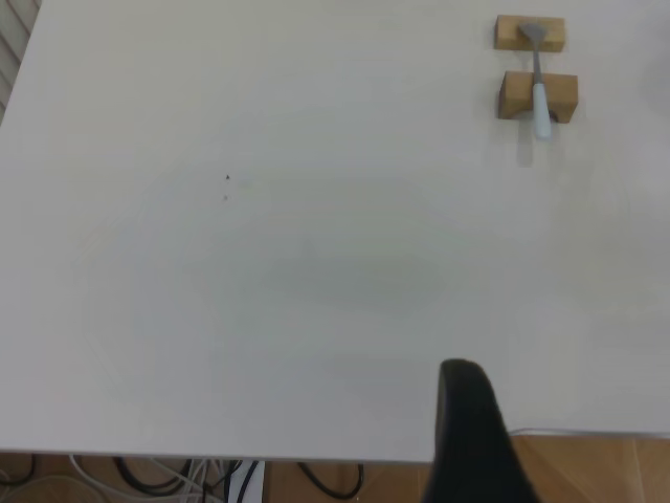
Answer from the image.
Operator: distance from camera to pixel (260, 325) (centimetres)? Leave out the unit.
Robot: 49.9
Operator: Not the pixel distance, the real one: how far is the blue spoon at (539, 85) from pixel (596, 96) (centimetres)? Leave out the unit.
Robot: 7.4
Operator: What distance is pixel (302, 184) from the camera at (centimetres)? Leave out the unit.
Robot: 55.3
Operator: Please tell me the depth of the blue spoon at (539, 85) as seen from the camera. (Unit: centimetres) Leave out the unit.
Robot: 54.0
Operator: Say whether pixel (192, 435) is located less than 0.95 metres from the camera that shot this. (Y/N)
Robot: Y
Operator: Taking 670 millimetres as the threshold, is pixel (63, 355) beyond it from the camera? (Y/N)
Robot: N
